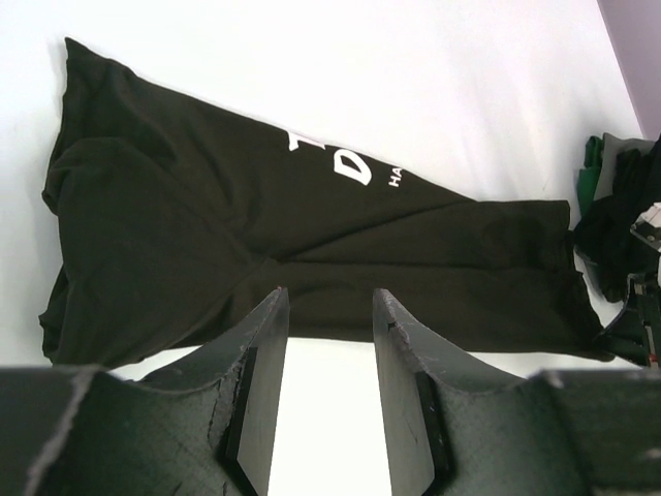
### Estimate the left/right move needed to align the gripper with the black fabric at 191,211. Use a full sentence.
To be in line with the black fabric at 191,211, the fingertips should slide 12.7 centimetres left.

### Suppose you drive the end effector forward by 14 centimetres. Would you still come up short of the black fabric at 191,211? (yes/no)
yes

